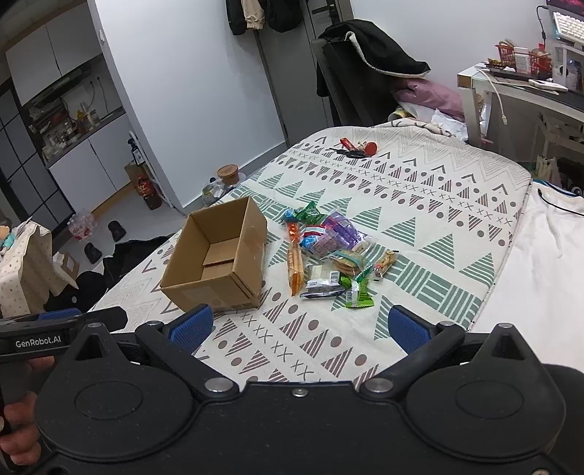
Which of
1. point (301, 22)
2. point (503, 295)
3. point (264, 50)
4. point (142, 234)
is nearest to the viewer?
point (503, 295)

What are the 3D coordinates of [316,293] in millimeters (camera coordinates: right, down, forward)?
(25, 82, 412)

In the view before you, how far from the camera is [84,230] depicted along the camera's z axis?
1.871m

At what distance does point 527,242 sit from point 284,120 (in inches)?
71.33

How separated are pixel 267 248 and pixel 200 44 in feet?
4.791

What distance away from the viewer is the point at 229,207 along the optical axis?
540 millimetres

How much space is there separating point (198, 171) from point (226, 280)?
4.642 feet

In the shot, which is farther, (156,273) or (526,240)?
(156,273)

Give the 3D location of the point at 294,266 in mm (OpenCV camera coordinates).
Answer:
(-9, 43, 441)

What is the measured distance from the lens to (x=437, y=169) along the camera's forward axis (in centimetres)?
60.4

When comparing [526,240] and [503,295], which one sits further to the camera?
[526,240]

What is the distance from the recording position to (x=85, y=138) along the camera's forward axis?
1.823m

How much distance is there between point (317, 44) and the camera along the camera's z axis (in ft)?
2.740

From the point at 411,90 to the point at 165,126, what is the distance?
1.296 metres

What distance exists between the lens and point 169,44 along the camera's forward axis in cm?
111.2

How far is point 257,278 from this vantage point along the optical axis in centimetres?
45.5

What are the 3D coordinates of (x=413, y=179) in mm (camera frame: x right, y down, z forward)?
(271, -144, 598)

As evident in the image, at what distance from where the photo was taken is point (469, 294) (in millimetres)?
356

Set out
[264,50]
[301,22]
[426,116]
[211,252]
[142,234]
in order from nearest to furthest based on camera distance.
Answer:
[211,252] < [426,116] < [301,22] < [264,50] < [142,234]

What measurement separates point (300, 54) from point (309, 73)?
13.1 centimetres

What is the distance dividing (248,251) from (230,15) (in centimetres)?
154.0

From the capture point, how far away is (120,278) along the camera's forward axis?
3.336 ft
